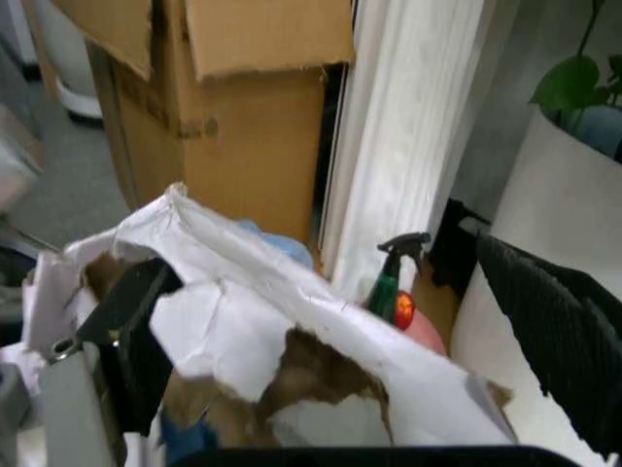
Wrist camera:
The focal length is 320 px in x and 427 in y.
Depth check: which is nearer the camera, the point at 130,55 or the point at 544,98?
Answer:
point at 544,98
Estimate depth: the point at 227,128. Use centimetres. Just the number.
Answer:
56.5
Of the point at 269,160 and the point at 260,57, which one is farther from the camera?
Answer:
point at 269,160
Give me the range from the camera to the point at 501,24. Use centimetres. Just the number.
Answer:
55.9
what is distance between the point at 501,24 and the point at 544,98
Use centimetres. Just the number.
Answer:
24.5
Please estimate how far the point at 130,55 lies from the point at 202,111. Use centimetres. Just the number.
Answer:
12.4
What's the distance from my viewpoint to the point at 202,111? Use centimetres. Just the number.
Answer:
52.1
